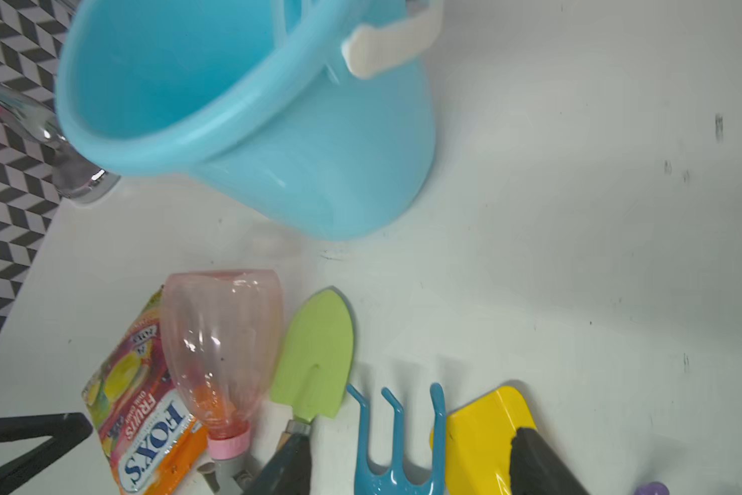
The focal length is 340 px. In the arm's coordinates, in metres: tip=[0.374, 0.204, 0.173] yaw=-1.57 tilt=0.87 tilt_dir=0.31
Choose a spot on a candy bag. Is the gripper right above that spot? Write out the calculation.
Candy bag: pixel (152, 438)
Going straight down, the gripper lands at: (462, 406)
Error right in the image ≈ -0.271 m
Error up in the image ≈ -0.031 m
Image right, in the arm's axes = (cos(yaw), sin(yaw)) = (cos(-1.57), sin(-1.57)) = (0.001, -1.000)
Image up, in the arm's axes = (-sin(yaw), cos(yaw)) = (1.000, 0.001)
Move = error right × image right + error up × image up = -0.271 × (0.001, -1.000) + (-0.031) × (1.000, 0.001) = (-0.031, 0.271) m
New position = tip + move = (0.374, 0.204) + (-0.031, 0.271) = (0.343, 0.475) m
Length of the move = √((-0.031)² + 0.271²) = 0.273 m
Lined up (within 0.02 m)? 0.273 ≥ 0.02, so no
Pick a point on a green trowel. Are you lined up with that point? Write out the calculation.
Green trowel: pixel (316, 350)
Going straight down, the gripper lands at: (462, 406)
Error right in the image ≈ -0.116 m
Error up in the image ≈ 0.036 m
Image right, in the arm's axes = (cos(yaw), sin(yaw)) = (cos(-1.57), sin(-1.57)) = (0.001, -1.000)
Image up, in the arm's axes = (-sin(yaw), cos(yaw)) = (1.000, 0.001)
Move = error right × image right + error up × image up = -0.116 × (0.001, -1.000) + 0.036 × (1.000, 0.001) = (0.036, 0.116) m
New position = tip + move = (0.374, 0.204) + (0.036, 0.116) = (0.410, 0.320) m
Length of the move = √(0.036² + 0.116²) = 0.121 m
Lined up (within 0.02 m)? 0.121 ≥ 0.02, so no
